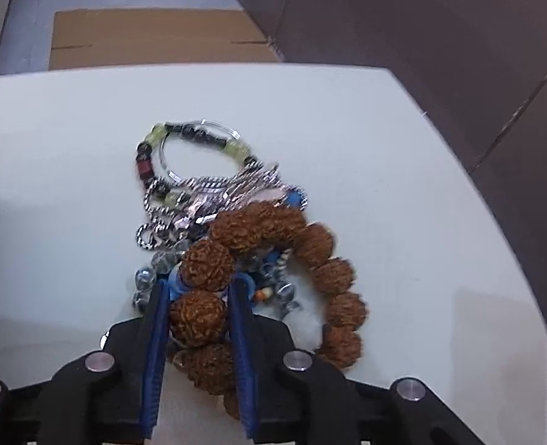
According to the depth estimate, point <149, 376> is 7.8 cm from the camera.
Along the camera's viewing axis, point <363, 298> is 18.4 cm out.
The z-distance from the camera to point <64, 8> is 97.4 cm.
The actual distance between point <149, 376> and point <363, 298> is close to 12.9 cm.
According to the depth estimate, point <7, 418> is 5.6 cm from the camera.
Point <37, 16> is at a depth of 91.4 cm.
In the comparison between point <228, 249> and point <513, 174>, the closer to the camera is point <228, 249>.
